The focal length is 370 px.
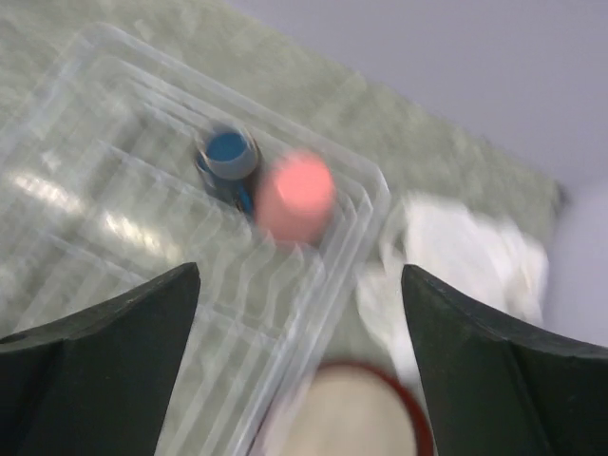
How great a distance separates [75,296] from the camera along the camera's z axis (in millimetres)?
387

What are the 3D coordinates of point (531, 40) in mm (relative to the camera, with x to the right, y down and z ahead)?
(220, -185, 369)

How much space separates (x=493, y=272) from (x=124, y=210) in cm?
43.8

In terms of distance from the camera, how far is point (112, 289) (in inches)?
15.58

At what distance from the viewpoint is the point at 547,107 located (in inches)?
17.03

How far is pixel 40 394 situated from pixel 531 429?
0.085 metres

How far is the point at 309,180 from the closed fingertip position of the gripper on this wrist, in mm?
184

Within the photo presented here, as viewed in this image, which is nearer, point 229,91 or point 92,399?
point 92,399

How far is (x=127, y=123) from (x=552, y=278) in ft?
1.917

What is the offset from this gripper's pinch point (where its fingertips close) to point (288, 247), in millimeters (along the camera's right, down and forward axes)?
(-22, 7, 292)

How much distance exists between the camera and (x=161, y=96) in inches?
17.66

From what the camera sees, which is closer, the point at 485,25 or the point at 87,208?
the point at 485,25

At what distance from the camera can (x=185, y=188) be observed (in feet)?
1.418

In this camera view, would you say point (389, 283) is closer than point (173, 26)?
Yes

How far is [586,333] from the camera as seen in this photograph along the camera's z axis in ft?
1.393

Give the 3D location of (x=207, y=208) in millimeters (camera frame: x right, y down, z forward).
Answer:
(-120, -20, 433)

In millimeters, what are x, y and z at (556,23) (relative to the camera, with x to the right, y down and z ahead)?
(228, -188, 344)

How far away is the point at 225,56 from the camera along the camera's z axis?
1.560ft

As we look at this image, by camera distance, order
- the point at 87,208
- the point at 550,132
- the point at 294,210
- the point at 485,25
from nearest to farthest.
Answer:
1. the point at 294,210
2. the point at 485,25
3. the point at 87,208
4. the point at 550,132

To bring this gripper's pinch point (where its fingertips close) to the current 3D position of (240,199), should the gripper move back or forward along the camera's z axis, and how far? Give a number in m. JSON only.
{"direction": "forward", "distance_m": 0.227}

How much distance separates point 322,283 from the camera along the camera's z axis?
44.1 cm

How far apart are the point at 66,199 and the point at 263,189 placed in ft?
0.759

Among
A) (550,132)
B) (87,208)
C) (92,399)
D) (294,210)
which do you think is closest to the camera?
(92,399)

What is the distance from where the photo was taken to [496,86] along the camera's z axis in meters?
0.438

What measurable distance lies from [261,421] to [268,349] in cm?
7.4

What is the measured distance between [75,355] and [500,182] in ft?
1.803

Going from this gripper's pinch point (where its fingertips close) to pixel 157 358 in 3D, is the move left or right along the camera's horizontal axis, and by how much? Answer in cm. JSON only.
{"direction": "left", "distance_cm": 4.1}
